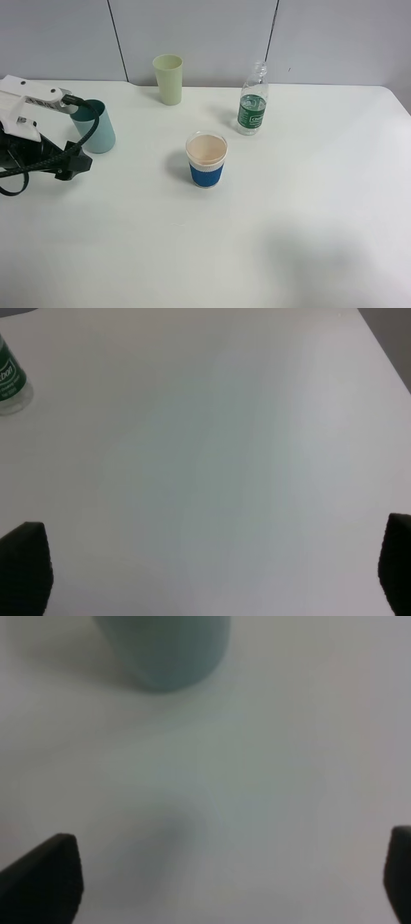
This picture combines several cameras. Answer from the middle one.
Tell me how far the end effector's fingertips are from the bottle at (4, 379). About 13.1 inches.
